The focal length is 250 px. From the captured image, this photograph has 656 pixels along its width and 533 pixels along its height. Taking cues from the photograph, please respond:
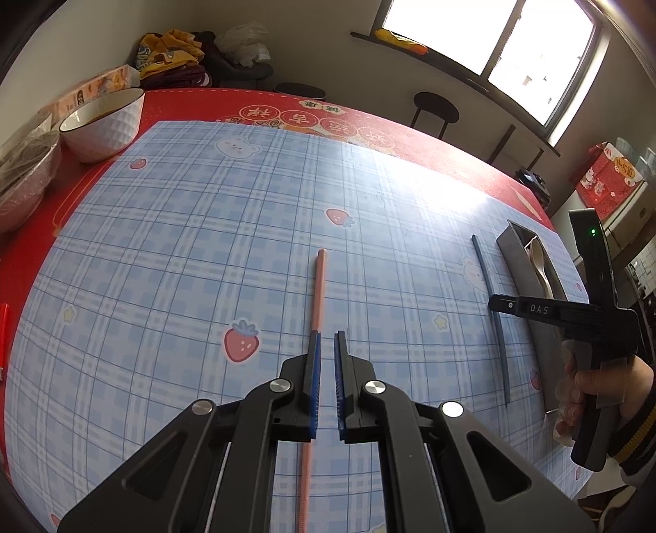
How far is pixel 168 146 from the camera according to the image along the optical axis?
0.872 feet

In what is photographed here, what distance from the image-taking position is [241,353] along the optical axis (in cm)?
15.9

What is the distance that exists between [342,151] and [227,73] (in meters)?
0.740

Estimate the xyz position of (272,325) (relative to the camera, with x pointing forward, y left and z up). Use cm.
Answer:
(17.6, 3.8, -3.8)

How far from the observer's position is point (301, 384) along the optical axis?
0.073 meters

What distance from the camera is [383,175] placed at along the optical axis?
333mm

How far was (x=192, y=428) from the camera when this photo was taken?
0.048 metres

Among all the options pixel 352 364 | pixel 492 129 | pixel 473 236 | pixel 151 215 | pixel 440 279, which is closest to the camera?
pixel 352 364

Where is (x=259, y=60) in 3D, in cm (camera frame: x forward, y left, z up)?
(68.5, 25.5, 81.0)

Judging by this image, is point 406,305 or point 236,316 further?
point 406,305

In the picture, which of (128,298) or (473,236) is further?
(473,236)

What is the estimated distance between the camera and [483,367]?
0.646 feet

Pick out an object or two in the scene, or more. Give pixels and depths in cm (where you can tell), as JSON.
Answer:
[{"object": "red pen", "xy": [3, 340]}, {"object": "pink chopstick", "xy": [319, 287], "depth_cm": 20.3}, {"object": "black stool", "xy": [435, 107], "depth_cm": 94.8}, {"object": "blue checked mat", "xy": [184, 245], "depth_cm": 19.2}, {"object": "metal tray", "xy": [511, 250], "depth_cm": 29.4}, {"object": "white bowl", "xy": [102, 122]}]

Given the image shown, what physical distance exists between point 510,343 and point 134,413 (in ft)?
1.159

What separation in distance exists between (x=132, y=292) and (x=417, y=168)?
16.72 inches

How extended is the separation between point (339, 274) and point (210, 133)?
287 mm

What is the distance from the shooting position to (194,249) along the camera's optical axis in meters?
0.194

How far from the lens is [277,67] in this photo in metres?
0.867
